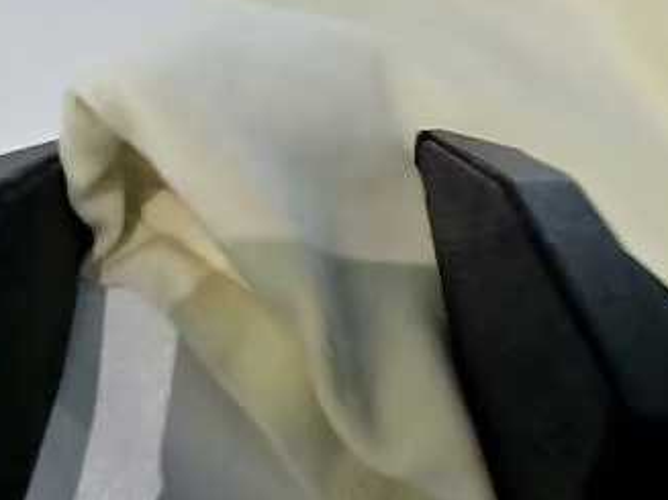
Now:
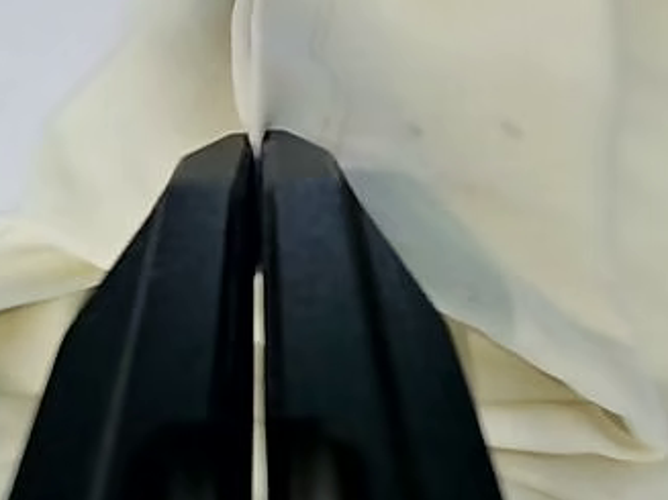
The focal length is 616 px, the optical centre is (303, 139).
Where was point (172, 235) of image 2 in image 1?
on the gripper
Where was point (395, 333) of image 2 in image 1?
on the gripper
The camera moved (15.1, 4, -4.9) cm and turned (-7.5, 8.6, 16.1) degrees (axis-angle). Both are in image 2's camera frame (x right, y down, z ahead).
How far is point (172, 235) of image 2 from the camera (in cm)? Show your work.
Match in image 1: it moves with the camera, so can't triangulate
Depth by eye ≈ 7.0 cm
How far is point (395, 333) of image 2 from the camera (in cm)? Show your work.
Match in image 1: it moves with the camera, so can't triangulate
Depth by eye ≈ 6.0 cm
